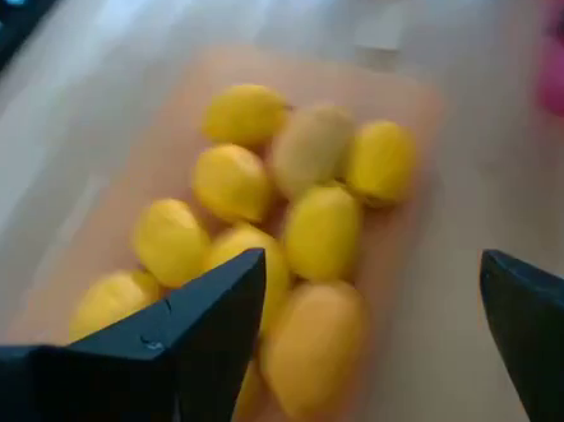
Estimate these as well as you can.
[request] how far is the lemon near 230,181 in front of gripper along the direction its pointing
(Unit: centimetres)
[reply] 16.0
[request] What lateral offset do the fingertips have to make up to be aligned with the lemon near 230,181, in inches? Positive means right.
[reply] -3.2
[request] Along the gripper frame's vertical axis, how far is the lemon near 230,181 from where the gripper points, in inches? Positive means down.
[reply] 1.1
